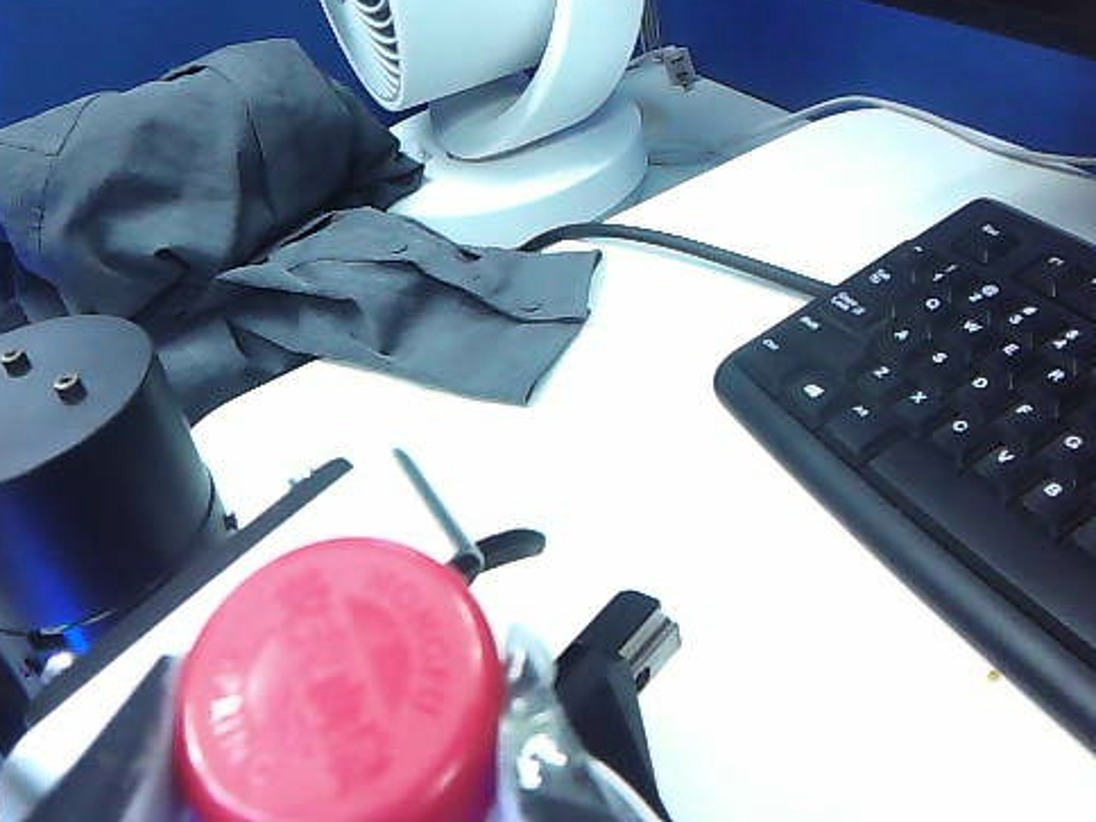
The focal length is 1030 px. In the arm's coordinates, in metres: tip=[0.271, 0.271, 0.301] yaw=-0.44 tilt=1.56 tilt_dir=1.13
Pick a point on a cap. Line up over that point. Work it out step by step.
Cap: at (340, 673)
Going straight down, the gripper lands at: (342, 675)
Offset right in the image ≈ 0.001 m
Offset up in the image ≈ -0.004 m
Image right, in the arm's axes = (cos(yaw), sin(yaw)) = (cos(-0.44), sin(-0.44)) = (0.905, -0.426)
Image up, in the arm's axes = (-sin(yaw), cos(yaw)) = (0.426, 0.905)
Move = offset right * image right + offset up * image up = 0.001 * (0.905, -0.426) + (-0.004) * (0.426, 0.905) = (-0.001, -0.004) m
Goal = tip + move = (0.271, 0.271) + (-0.001, -0.004) = (0.270, 0.267) m
Distance to move = sqrt((-0.001)^2 + (-0.004)^2) = 0.004 m
Lined up already (within 0.02 m)? 0.004 < 0.02, so yes
